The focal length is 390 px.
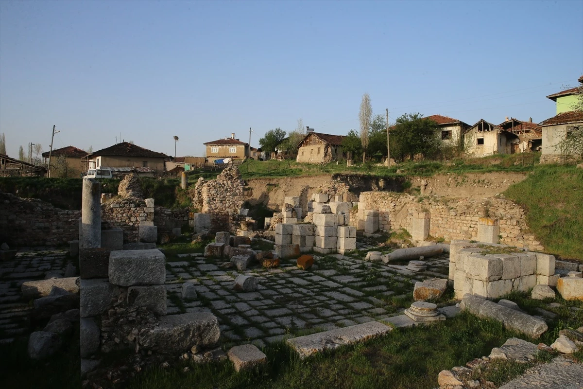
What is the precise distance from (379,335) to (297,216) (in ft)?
41.8

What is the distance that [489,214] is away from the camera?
14.9 meters

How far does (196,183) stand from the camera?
23.6 m

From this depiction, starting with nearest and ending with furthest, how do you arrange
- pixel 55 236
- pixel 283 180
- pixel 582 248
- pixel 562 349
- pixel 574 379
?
pixel 574 379 < pixel 562 349 < pixel 582 248 < pixel 55 236 < pixel 283 180

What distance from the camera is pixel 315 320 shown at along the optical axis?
6832 mm

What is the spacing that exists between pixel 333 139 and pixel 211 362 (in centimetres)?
4590

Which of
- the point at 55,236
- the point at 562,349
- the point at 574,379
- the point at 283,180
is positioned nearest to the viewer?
the point at 574,379

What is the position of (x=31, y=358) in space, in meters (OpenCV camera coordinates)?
(-3.33, 2.09, 4.97)

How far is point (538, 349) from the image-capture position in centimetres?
497

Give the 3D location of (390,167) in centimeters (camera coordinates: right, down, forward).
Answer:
(914, -254, 3591)

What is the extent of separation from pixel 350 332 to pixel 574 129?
25.9 meters

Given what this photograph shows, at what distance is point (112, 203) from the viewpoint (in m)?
17.1

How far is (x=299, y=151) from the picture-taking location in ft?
165

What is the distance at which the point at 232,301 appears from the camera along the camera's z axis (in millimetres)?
7969

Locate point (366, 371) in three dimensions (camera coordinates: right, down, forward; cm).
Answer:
(89, 208, 459)

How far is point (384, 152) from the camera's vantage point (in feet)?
153

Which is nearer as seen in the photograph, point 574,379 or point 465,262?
point 574,379

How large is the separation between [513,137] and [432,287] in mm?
38352

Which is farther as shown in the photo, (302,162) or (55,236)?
(302,162)

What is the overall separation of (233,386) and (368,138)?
44.5 meters

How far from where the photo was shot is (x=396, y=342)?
539 cm

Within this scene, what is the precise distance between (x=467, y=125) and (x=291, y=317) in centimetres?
4344

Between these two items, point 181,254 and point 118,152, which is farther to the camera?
point 118,152
